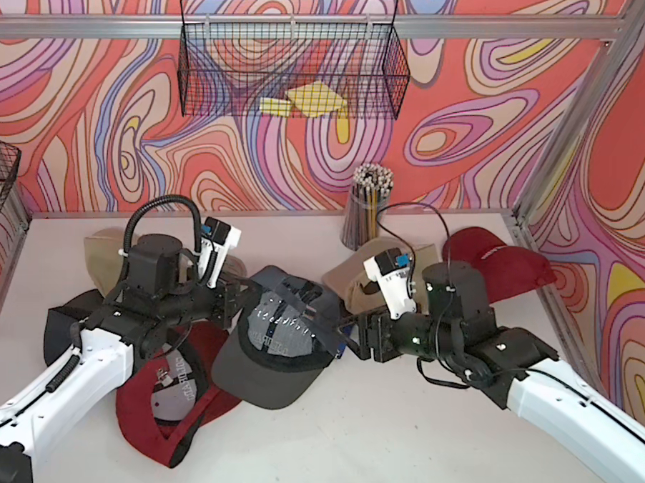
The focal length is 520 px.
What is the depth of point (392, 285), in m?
0.718
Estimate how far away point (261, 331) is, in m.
0.931
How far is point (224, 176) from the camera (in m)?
1.196
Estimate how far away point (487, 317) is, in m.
0.616
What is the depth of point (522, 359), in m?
0.561
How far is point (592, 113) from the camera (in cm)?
102.6
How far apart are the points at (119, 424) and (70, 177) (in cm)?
60.0
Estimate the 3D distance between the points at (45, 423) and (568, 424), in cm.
49.2
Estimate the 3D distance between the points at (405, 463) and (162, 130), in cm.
79.1
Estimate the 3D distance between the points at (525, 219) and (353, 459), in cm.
76.1
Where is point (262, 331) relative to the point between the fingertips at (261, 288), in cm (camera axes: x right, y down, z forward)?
0.4, 8.3, 12.5
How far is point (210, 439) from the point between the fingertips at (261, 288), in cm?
28.6
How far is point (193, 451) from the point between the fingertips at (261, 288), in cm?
30.8
